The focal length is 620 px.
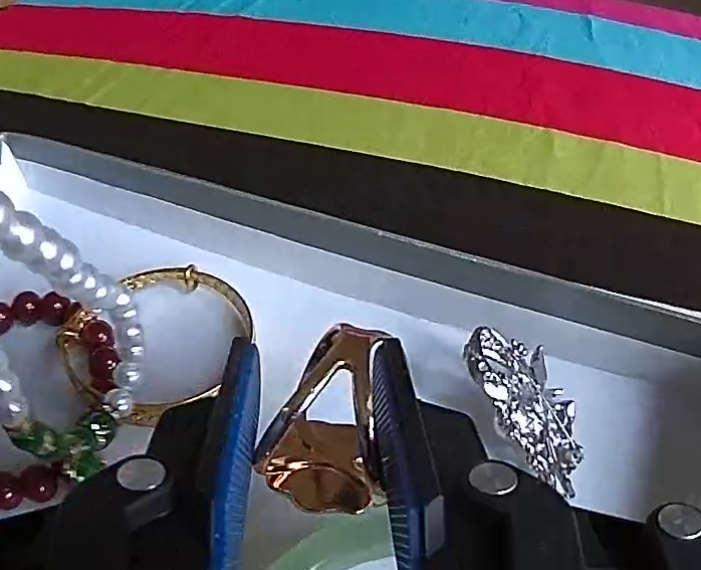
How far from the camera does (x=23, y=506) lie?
6.08 inches

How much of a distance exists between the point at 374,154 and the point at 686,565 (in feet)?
0.710

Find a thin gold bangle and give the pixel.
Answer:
[188, 338]

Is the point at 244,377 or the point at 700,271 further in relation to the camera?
the point at 700,271

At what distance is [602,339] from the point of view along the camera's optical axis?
17.2cm

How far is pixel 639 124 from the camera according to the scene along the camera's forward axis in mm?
263

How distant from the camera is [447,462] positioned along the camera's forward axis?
0.089 metres

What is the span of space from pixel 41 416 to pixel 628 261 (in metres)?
0.208

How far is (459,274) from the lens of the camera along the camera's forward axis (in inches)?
7.13

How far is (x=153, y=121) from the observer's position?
28.5 cm

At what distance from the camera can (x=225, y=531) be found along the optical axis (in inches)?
3.08

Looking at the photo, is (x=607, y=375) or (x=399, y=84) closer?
(x=607, y=375)

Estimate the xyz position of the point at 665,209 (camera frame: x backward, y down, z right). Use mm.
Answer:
(-226, -27, 128)

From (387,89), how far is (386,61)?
28mm

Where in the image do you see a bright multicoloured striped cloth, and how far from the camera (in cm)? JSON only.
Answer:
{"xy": [509, 86], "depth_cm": 28.8}

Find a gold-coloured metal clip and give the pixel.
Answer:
(323, 428)

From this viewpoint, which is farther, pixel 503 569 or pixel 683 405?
pixel 683 405

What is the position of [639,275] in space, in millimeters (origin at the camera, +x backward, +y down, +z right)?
(-206, -1, 104)

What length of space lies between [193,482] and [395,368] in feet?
0.148

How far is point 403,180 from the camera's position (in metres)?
0.246

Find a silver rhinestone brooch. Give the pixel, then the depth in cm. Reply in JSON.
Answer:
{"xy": [524, 408], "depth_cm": 15.8}
